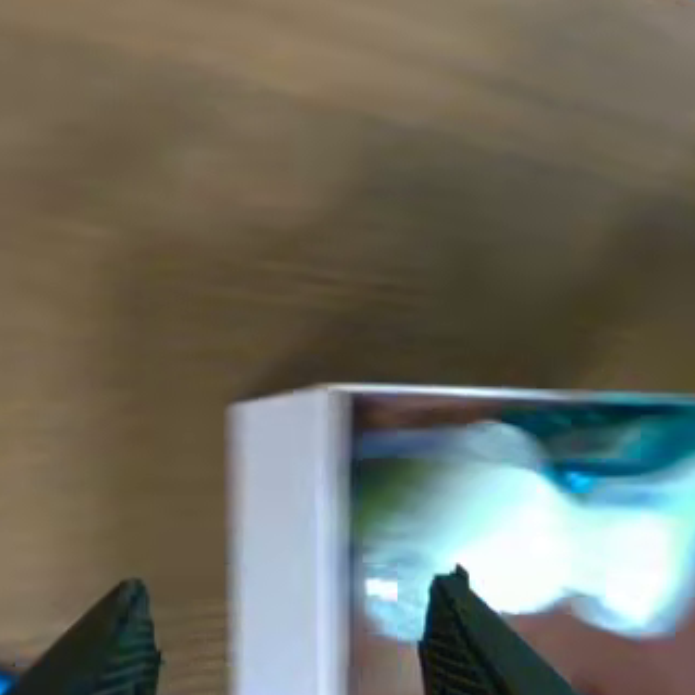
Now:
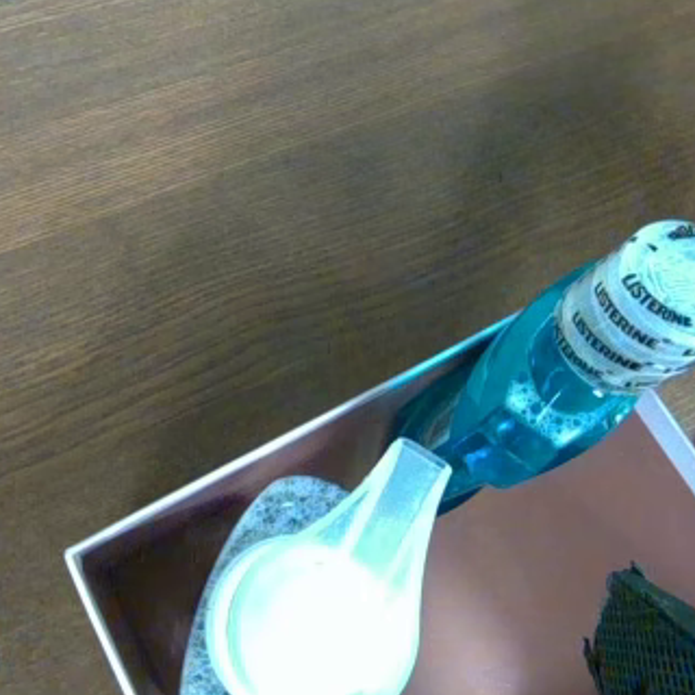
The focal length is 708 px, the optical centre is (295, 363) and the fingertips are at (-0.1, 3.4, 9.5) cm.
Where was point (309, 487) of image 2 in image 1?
[524, 442]
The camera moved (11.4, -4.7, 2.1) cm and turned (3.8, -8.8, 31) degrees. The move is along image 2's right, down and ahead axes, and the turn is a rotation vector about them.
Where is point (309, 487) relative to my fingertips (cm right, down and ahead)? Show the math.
Match in image 1: (524, 442)
Lens distortion: small
Without the rotation = (524, 442) rotated by (-3.8, 8.8, -31) degrees = (669, 325)
Shift in x = 669 − 309 = 360 px
Pixels from centre = 669 − 295 = 374 px
Depth = (focal length × move right − pixels from centre × move ahead) / shift = (708 × 11.4 − 374 × 2.1) / 360 = (8071.2 − 785.4) / 360 = 7285.8 / 360 = 20.2 cm
Right of the camera = (x − centre x) × depth / focal length = (309 − 295) × 20.2 / 708 = 0.4 cm
Down from the camera = (y − centre y) × depth / focal length = (487 − 363) × 20.2 / 708 = 3.5 cm
From the fingertips = (right, down, depth) − fingertips = (0.4, 3.5, 20.2) − (-0.1, 3.4, 9.5) = (0.5, 0.1, 10.7) cm
Is that point where the fingertips would close? no
